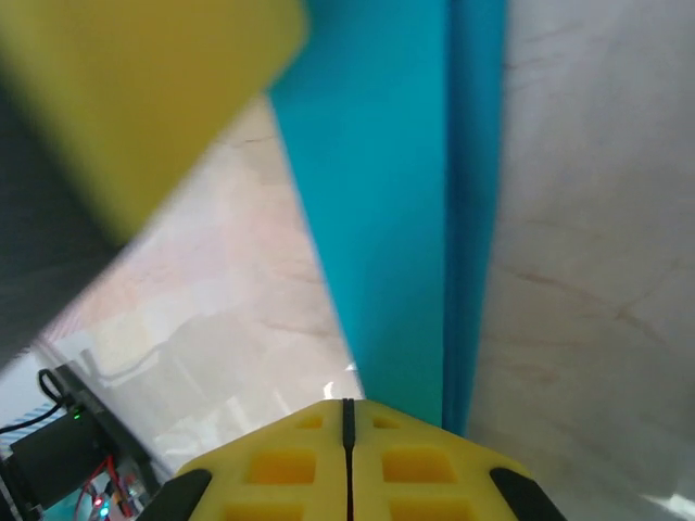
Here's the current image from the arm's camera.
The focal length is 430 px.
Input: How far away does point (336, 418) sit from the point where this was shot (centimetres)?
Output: Estimated at 7.9 centimetres.
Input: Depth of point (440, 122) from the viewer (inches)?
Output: Estimated at 2.5 inches.
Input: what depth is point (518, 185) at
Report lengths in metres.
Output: It's about 0.060 metres away.
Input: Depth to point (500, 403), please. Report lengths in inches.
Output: Estimated at 3.0 inches.
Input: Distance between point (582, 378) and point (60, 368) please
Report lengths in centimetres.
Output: 49.2 centimetres
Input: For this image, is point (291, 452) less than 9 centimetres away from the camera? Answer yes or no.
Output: yes
